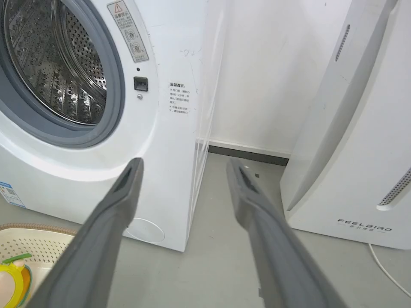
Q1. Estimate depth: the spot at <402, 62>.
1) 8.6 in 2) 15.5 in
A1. 2)

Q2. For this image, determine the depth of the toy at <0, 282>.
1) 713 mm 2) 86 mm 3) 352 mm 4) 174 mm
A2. 3)

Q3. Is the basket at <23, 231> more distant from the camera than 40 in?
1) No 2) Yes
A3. 1)

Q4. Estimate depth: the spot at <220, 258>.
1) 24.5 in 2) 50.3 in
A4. 1)

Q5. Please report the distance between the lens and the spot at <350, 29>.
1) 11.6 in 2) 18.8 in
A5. 2)

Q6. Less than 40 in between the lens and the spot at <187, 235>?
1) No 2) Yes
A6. 2)

